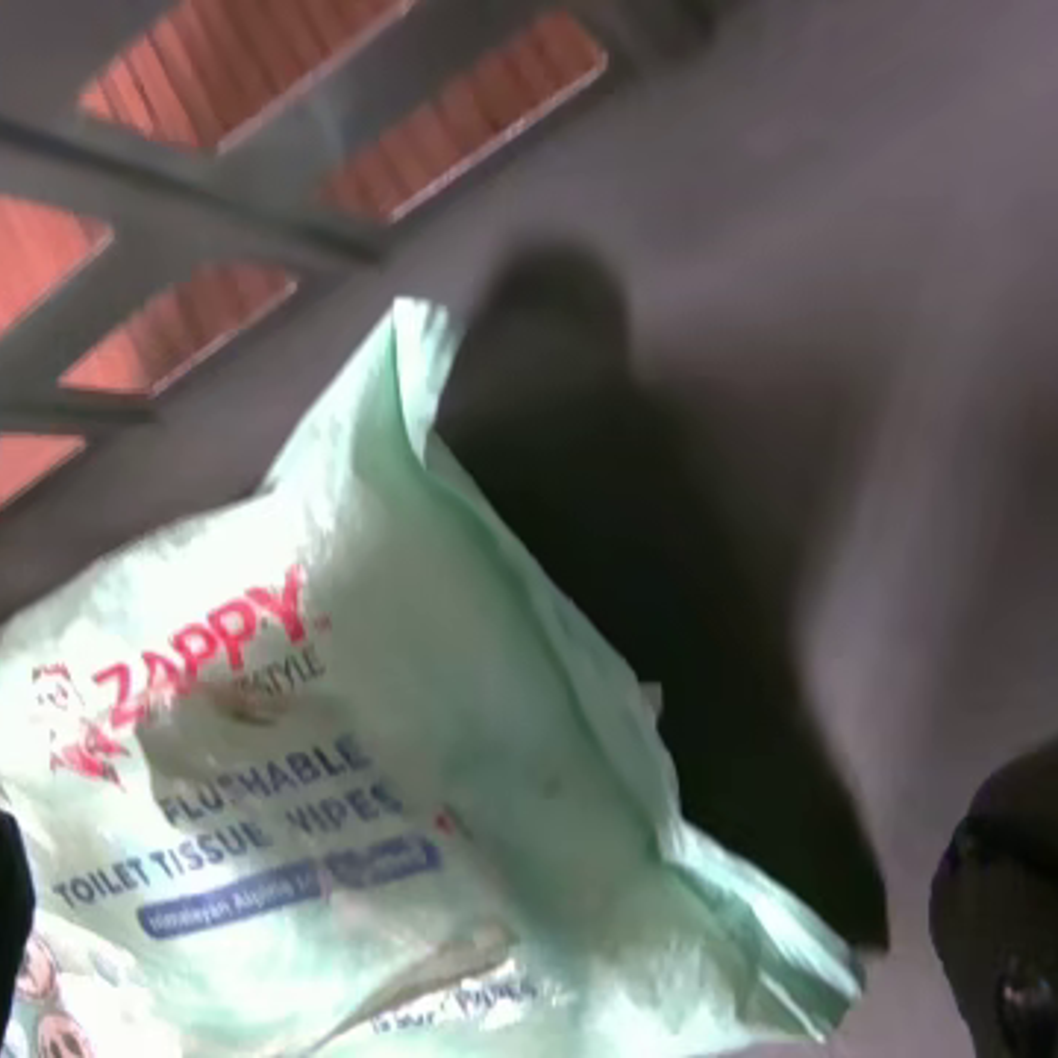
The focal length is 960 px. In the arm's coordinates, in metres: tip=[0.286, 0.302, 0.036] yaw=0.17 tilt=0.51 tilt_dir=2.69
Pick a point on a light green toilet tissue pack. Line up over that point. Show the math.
Light green toilet tissue pack: at (301, 730)
Going straight down, the gripper lands at: (482, 855)
Offset right in the picture: about -0.018 m
Offset up in the picture: about 0.012 m
Picture right, in the arm's axes = (cos(yaw), sin(yaw)) = (cos(0.17), sin(0.17)) = (0.986, 0.169)
Picture up, in the arm's axes = (-sin(yaw), cos(yaw)) = (-0.169, 0.986)
Move = offset right * picture right + offset up * picture up = -0.018 * (0.986, 0.169) + 0.012 * (-0.169, 0.986) = (-0.020, 0.009) m
New position = tip + move = (0.286, 0.302) + (-0.020, 0.009) = (0.266, 0.311) m
Length of the move = sqrt((-0.020)^2 + 0.009^2) = 0.022 m
Lined up to begin with (within 0.02 m)? 0.022 >= 0.02, so no
